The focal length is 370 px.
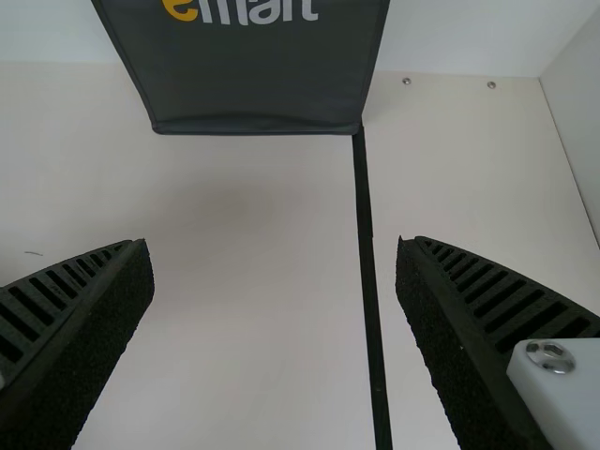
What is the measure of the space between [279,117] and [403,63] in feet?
0.774

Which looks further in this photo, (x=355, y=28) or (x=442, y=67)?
(x=442, y=67)

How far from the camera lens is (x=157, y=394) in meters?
0.382

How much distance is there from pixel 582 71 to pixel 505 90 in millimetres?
100

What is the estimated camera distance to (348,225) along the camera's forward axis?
47.5 cm

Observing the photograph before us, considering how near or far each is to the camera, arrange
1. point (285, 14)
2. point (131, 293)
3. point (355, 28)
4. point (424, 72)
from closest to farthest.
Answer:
point (131, 293) < point (285, 14) < point (355, 28) < point (424, 72)

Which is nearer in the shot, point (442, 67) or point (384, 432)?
point (384, 432)

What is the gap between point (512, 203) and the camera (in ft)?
1.639

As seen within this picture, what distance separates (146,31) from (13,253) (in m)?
0.308

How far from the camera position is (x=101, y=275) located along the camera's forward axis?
9.2 cm

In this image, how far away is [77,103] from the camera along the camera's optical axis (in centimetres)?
54.0

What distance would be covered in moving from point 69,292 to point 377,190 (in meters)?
0.446

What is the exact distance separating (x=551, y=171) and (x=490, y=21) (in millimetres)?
231

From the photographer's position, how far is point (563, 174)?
1.719ft

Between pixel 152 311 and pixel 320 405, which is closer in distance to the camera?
pixel 320 405

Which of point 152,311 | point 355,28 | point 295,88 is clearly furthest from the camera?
point 295,88

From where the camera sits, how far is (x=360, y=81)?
0.450 metres

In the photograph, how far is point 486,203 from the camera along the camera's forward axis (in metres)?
0.497

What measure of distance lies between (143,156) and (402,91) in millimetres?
401

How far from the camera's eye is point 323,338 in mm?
414

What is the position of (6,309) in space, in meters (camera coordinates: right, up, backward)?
(-0.062, -0.018, -0.077)

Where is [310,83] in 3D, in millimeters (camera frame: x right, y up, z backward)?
(12, 171, -446)

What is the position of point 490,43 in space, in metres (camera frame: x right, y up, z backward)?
(0.287, 0.273, -0.549)
